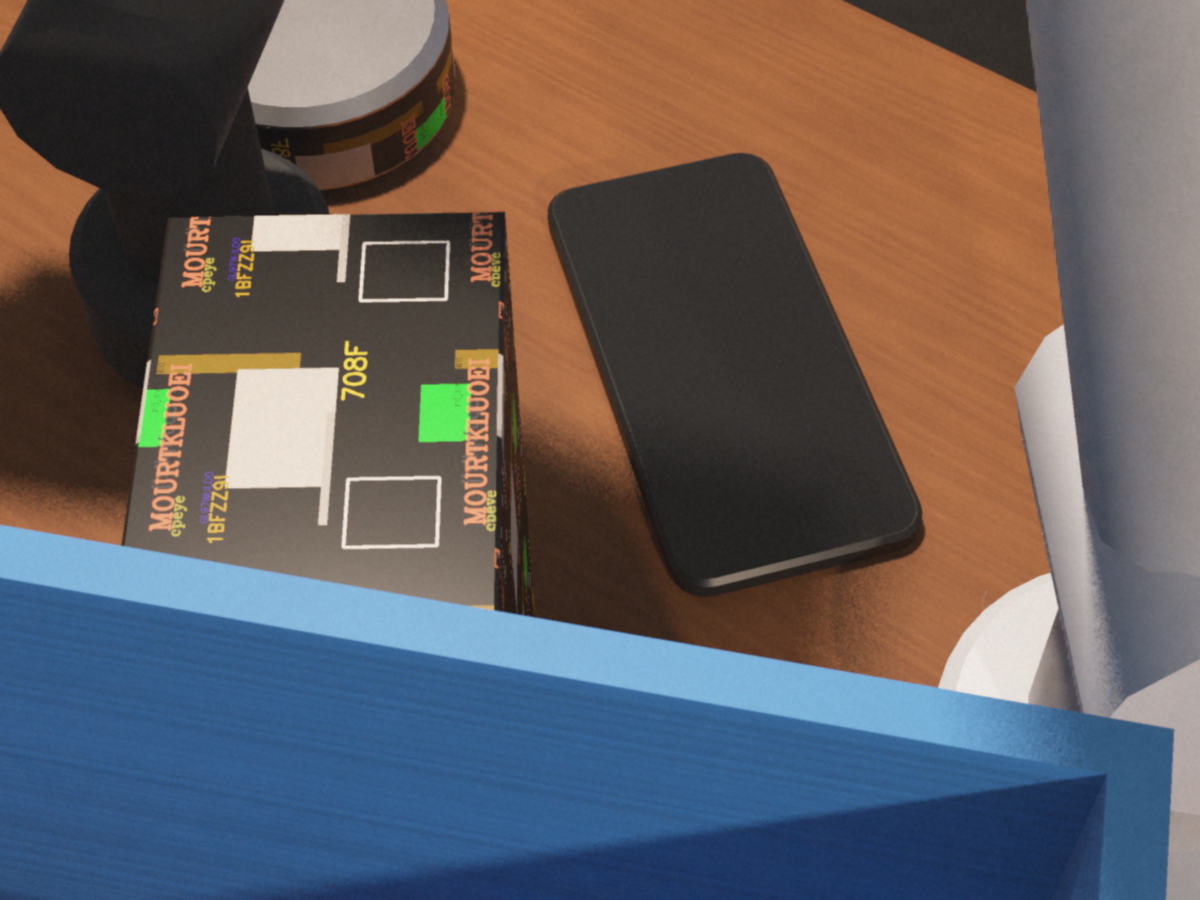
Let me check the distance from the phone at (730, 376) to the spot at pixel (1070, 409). about 6.9 inches
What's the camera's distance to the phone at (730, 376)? about 22.0 inches
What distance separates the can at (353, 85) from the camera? about 23.1 inches
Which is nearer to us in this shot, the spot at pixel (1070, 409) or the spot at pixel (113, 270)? the spot at pixel (1070, 409)
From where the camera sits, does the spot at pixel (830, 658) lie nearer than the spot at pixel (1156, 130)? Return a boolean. false
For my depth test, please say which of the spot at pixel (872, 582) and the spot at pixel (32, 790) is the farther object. the spot at pixel (872, 582)
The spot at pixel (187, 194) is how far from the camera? about 20.3 inches
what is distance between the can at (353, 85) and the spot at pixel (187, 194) about 3.5 inches
